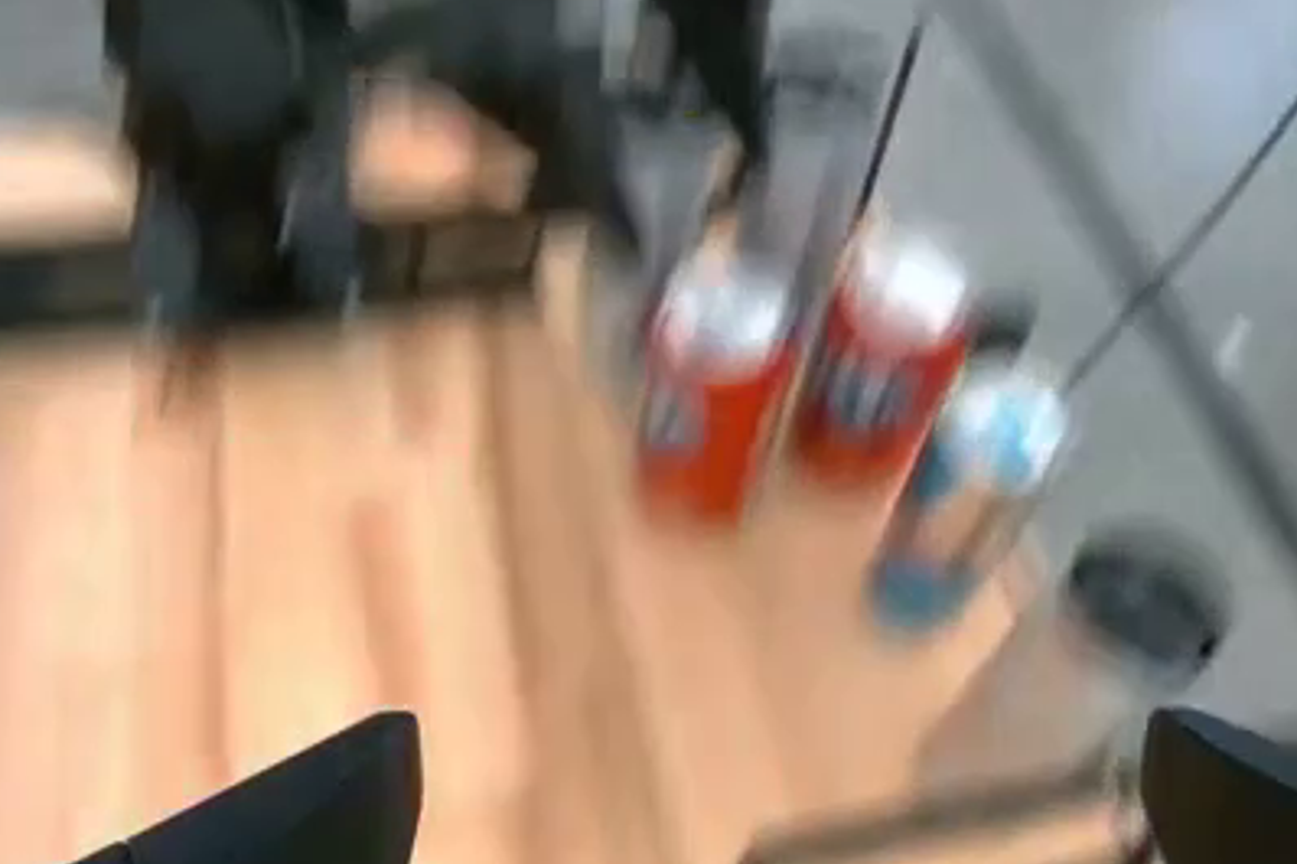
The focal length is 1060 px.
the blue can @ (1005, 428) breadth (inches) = 2.0
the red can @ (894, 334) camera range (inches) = 17.5
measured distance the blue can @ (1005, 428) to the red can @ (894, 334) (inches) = 2.7
